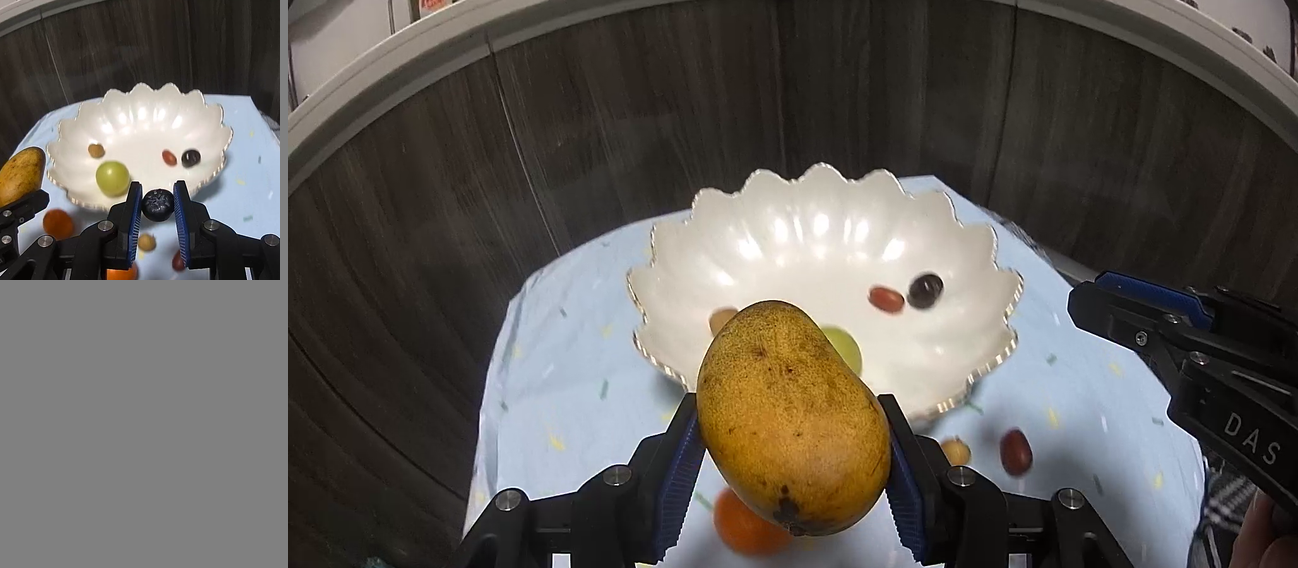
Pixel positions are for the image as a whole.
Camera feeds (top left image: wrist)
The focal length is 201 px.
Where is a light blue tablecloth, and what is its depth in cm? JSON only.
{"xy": [252, 187], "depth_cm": 26.0}
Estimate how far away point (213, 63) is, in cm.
57.0
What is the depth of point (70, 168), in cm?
29.7
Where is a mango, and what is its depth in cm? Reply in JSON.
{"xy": [19, 176], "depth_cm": 13.7}
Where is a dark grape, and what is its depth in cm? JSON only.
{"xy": [191, 158], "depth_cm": 29.0}
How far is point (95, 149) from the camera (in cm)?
33.2
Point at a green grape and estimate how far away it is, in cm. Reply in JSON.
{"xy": [112, 178], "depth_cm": 25.6}
